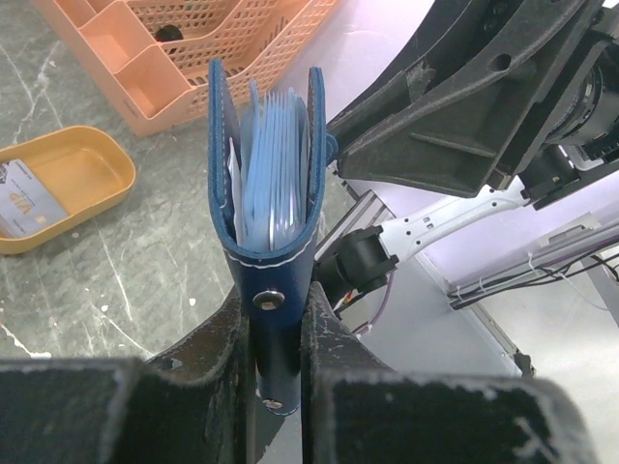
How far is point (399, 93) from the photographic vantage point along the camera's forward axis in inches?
7.64

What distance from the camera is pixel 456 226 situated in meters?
0.563

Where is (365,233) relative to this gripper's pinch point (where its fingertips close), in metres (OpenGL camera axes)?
(0.086, 0.016, -0.440)

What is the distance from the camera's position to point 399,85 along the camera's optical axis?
0.193 m

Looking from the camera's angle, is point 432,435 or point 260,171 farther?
point 260,171

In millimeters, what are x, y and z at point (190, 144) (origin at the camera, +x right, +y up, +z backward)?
(-188, 138, -657)

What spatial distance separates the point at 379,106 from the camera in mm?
192

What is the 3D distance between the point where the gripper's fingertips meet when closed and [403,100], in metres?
0.106

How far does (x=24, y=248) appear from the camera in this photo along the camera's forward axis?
0.432m

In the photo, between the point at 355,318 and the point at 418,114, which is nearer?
the point at 418,114

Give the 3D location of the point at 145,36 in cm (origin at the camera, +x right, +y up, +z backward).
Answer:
(-23.3, 27.8, -58.8)

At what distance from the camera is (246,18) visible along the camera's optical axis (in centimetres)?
70.2

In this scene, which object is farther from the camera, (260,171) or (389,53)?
(389,53)

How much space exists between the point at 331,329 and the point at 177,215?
1.733 feet

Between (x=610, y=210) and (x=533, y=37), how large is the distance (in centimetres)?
70.9

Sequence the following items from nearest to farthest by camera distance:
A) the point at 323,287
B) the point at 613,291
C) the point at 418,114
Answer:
the point at 418,114 < the point at 323,287 < the point at 613,291

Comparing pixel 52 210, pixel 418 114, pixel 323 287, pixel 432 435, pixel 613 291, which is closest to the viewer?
pixel 432 435

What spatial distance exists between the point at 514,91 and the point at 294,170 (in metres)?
0.136

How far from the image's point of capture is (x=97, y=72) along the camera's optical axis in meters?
0.590

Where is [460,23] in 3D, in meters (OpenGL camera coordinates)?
(0.070, 0.096, -0.193)

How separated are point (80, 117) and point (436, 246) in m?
0.692

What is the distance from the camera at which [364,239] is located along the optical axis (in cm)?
58.5

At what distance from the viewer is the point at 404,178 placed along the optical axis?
7.70 inches

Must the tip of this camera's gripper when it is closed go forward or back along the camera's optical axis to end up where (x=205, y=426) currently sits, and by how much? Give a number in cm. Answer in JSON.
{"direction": "back", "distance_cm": 10.3}

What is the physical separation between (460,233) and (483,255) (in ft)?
0.213

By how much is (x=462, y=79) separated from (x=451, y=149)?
0.033m

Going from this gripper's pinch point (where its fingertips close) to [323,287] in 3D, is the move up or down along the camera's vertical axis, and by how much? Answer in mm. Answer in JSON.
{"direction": "down", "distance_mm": 69}
